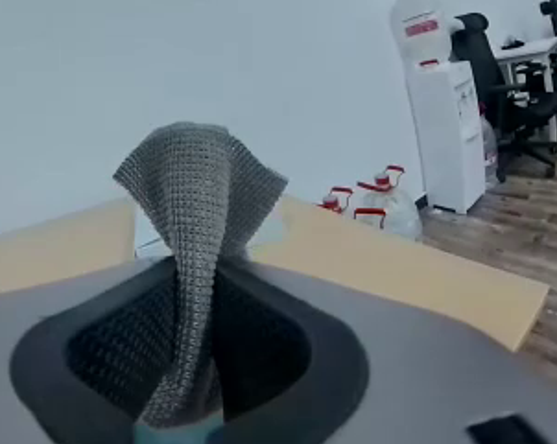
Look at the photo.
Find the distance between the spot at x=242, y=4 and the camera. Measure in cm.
The distance from the camera to the spot at x=242, y=4 is 94.2 centimetres.
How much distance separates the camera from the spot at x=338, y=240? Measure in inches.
Relative to the camera, the spot at x=338, y=240 sits at a depth of 17.2 inches.
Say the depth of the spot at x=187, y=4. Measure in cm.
The range from the camera to the spot at x=187, y=4 is 84.0 centimetres.
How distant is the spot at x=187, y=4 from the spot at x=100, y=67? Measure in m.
As the crow flies, the spot at x=100, y=67 to the spot at x=187, y=4 is 0.450 metres.
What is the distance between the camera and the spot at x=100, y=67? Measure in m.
In this image, the depth of the spot at x=100, y=67 is roughly 0.774 metres.
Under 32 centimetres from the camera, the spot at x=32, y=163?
No.
